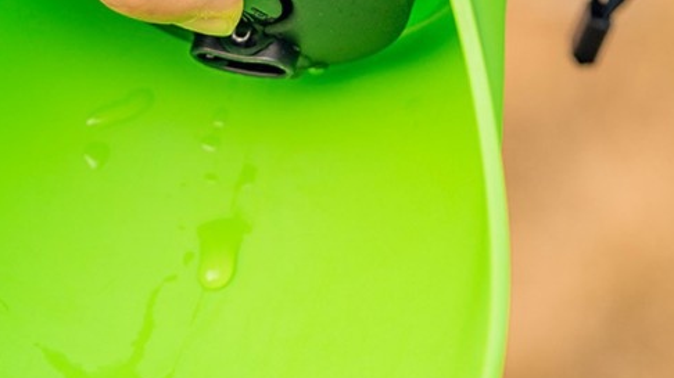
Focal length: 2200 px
Input: What is the distance between the camera and the water droplet at pixel (219, 251) (millimetres)? Answer in a sentence.
Output: The range from the camera to the water droplet at pixel (219, 251) is 332 mm.
Input: What's the range from the camera to point (370, 292) (millimetres)? Answer in a sentence.
Output: From the look of it, point (370, 292) is 317 mm from the camera.
Input: Can you tell how far point (304, 276) is from the camera (millimetres)? Answer in a sentence.
Output: Looking through the camera, point (304, 276) is about 327 mm away.
Input: what depth is point (229, 226) at
Answer in millimetres. Answer in a sentence.
Output: Point (229, 226) is at a depth of 334 mm.
Input: What's the distance to point (407, 105) from the camera position (millimetres)? Answer in a sentence.
Output: From the viewpoint of this photo, point (407, 105) is 327 mm away.
